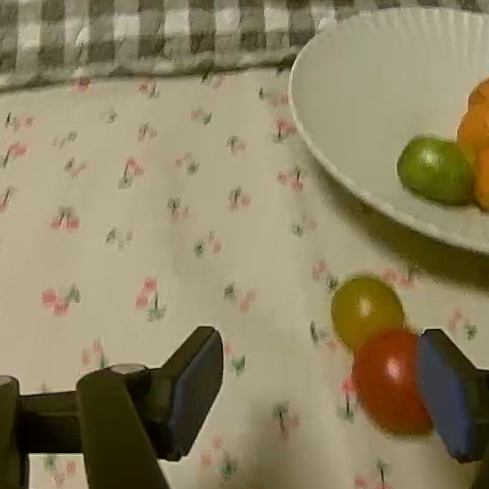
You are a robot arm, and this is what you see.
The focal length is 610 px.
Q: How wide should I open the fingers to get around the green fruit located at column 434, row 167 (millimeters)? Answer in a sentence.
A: From the image, the width of the green fruit located at column 434, row 167 is estimated at 35 millimeters.
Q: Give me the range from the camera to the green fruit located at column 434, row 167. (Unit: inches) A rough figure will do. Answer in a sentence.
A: The green fruit located at column 434, row 167 is at a depth of 10 inches.
